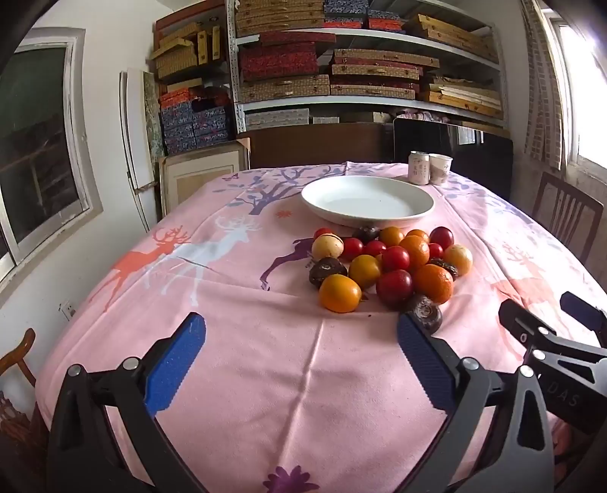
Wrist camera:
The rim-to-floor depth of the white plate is 1.2 in.
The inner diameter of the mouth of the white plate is 9.8 in.
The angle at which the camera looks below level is 30 degrees.
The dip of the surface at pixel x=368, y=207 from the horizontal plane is 3 degrees.
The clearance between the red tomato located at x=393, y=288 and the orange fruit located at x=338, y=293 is 0.7 in.
